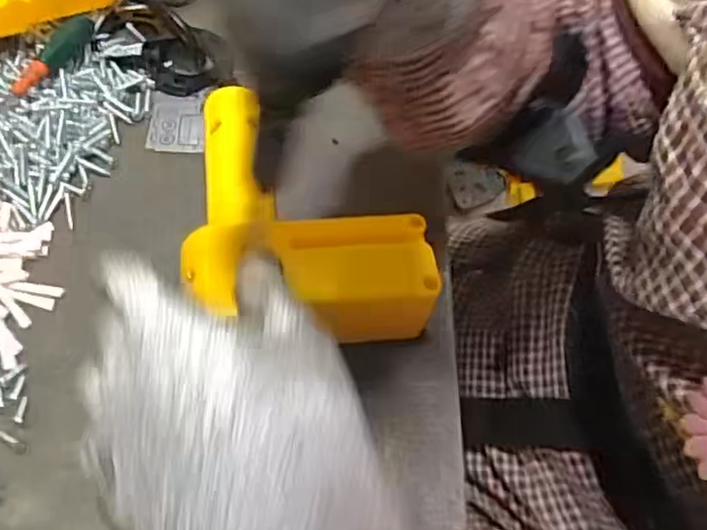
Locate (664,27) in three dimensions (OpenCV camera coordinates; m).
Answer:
(0.141, -0.110, 0.297)

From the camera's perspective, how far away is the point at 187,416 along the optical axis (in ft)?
0.58

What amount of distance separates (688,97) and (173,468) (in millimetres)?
220

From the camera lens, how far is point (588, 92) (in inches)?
12.45

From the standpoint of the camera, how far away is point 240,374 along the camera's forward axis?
0.18 metres

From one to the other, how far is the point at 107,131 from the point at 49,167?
0.04m

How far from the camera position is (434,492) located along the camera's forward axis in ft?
0.91

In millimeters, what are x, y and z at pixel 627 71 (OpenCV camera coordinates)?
(126, -91, 300)

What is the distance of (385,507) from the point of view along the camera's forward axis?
0.532ft

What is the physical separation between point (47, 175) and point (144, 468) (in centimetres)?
21.2

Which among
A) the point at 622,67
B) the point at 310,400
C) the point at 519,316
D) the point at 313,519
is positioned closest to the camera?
the point at 313,519

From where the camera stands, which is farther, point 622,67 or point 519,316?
point 519,316

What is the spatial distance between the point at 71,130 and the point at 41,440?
17.6cm

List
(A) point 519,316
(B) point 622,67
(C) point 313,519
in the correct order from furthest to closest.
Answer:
1. (A) point 519,316
2. (B) point 622,67
3. (C) point 313,519

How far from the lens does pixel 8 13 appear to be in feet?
1.09

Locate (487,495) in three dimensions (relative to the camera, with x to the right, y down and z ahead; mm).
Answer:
(96, 170, 480)

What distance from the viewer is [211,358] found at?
18.6cm

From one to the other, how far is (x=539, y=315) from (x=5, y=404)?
34.3 centimetres

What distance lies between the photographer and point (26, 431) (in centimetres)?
26.8

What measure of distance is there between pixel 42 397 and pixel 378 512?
19.0cm

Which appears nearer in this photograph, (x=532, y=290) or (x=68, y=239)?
(x=68, y=239)

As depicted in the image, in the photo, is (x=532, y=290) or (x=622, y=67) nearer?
(x=622, y=67)

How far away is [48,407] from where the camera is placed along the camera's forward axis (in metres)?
0.28
